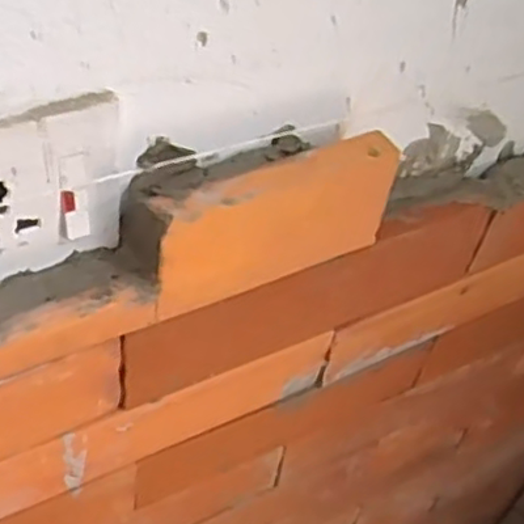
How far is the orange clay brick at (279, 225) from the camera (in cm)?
37.1
